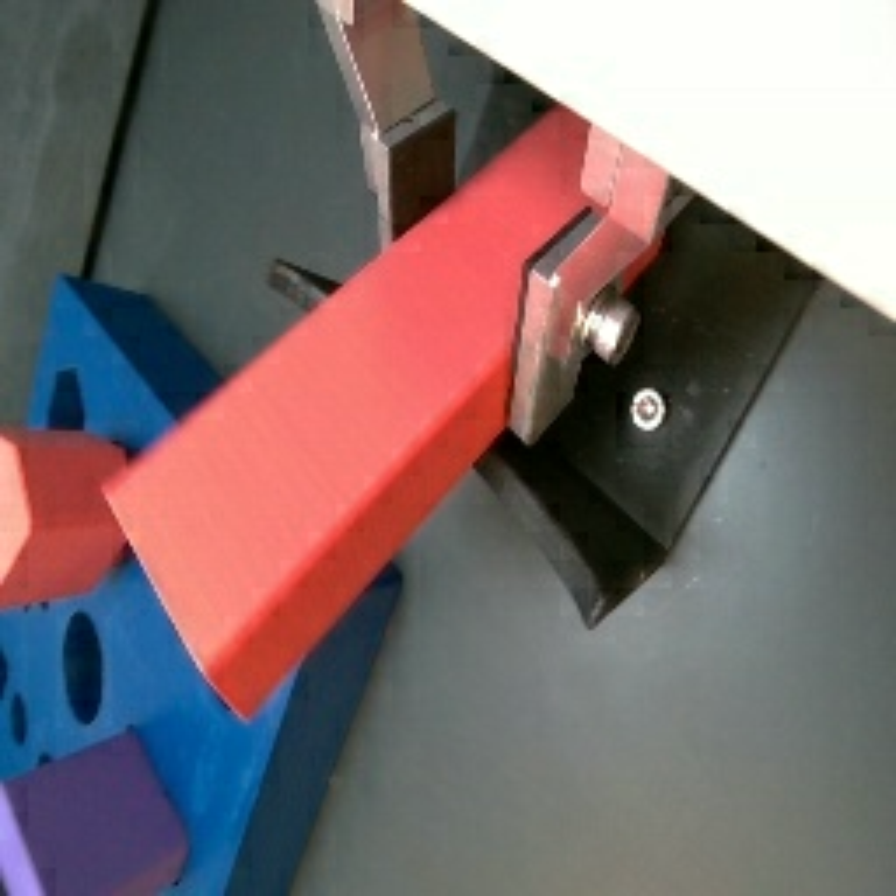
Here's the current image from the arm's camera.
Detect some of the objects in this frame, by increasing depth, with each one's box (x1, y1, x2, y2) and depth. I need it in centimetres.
black plastic bracket: [270, 200, 819, 626], 17.4 cm
red hexagonal block: [0, 427, 126, 609], 20.9 cm
purple block: [0, 732, 189, 896], 21.4 cm
blue board with holes: [0, 276, 399, 896], 29.0 cm

